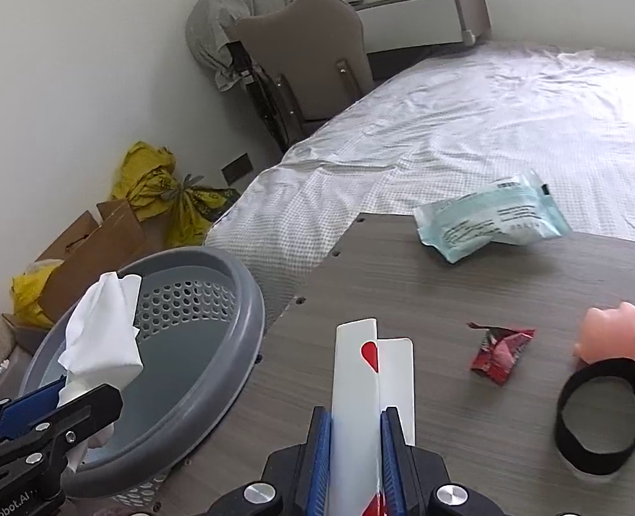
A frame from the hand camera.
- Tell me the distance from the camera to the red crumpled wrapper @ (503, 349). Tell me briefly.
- Maybe 188mm.
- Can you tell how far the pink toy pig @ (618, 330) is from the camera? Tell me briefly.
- Depth: 152mm.
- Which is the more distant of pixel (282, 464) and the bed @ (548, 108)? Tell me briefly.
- The bed @ (548, 108) is the more distant one.
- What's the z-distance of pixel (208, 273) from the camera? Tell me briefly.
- Roughly 385mm.
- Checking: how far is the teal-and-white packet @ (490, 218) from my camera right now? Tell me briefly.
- It's about 260mm away.
